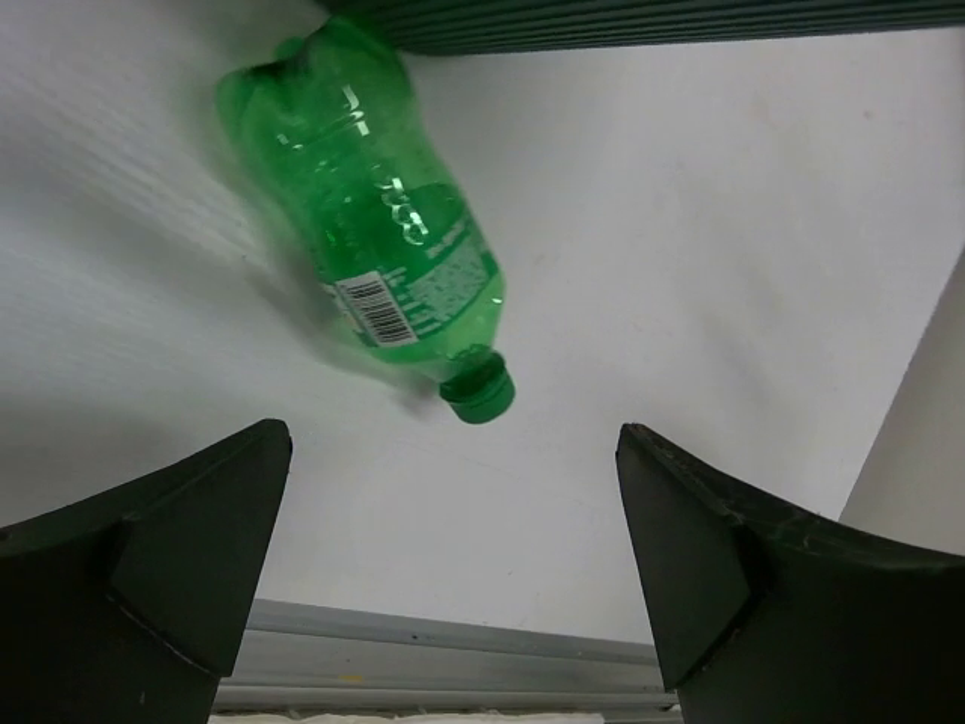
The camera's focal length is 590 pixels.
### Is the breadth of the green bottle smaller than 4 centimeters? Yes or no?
no

